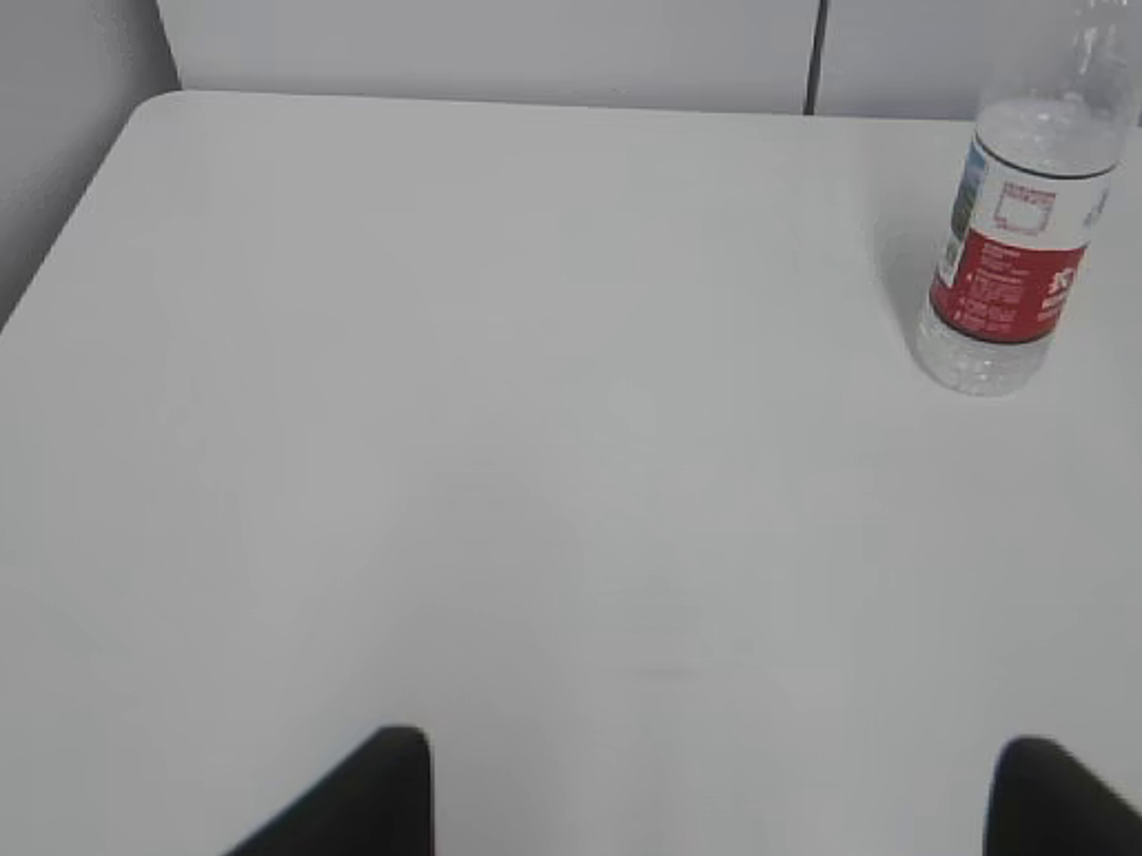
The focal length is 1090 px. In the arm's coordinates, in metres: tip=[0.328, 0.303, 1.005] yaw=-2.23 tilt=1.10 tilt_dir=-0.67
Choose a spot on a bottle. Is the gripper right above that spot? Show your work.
Bottle: at (1016, 222)
Spot straight below the gripper: below the image
Gap right in the image ≈ 0.128 m
Gap up in the image ≈ 0.327 m
Image right, in the arm's axes = (cos(yaw), sin(yaw)) = (cos(-2.23), sin(-2.23)) = (-0.612, -0.790)
Image up, in the arm's axes = (-sin(yaw), cos(yaw)) = (0.790, -0.612)
Move = gap right · image right + gap up · image up = 0.128 · (-0.612, -0.790) + 0.327 · (0.790, -0.612) = (0.180, -0.301) m
Target = tip + move = (0.328, 0.303) + (0.180, -0.301) = (0.508, 0.002) m
Length of the move = √(0.180² + (-0.301)²) = 0.351 m
Lined up (within 0.02 m)? 0.351 ≥ 0.02, so no
